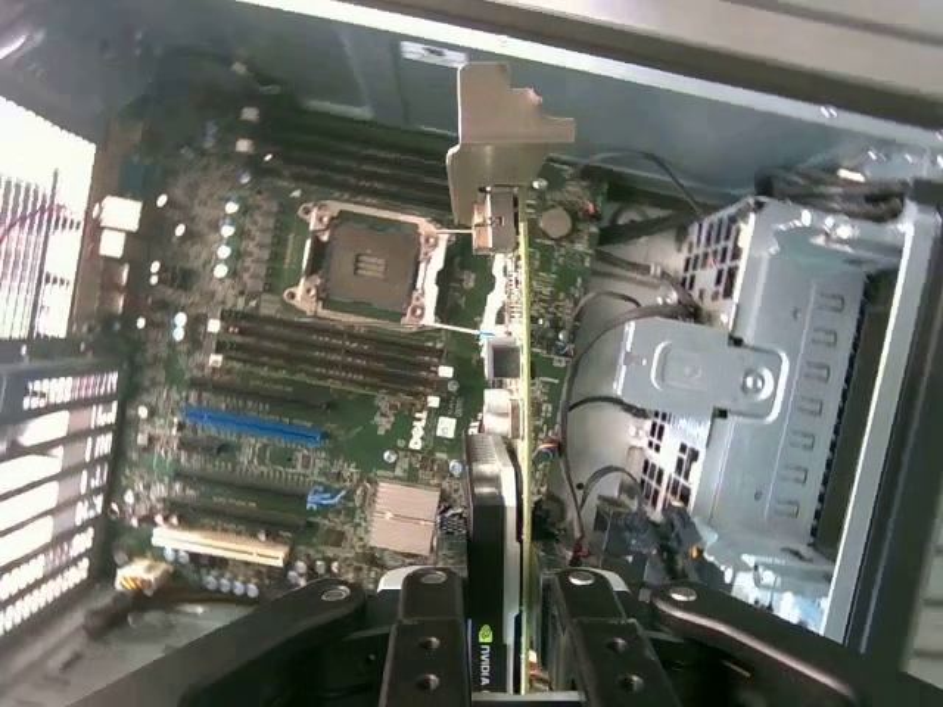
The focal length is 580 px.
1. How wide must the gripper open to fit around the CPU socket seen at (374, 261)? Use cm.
8.7cm
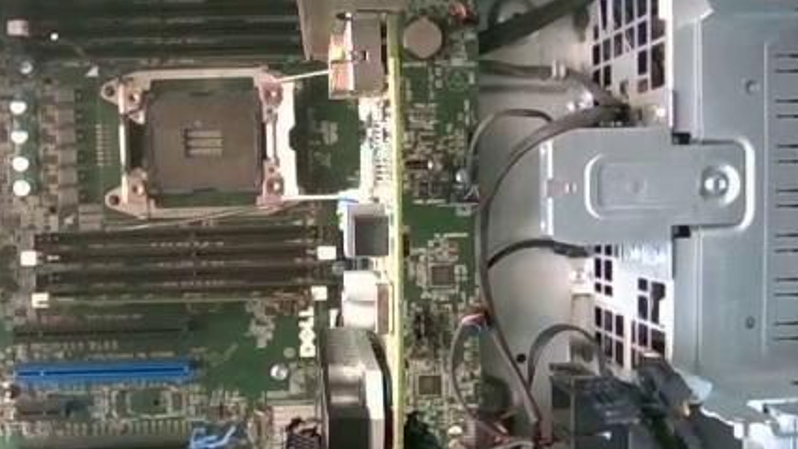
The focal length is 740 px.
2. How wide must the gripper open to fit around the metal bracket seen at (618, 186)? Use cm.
4.7cm
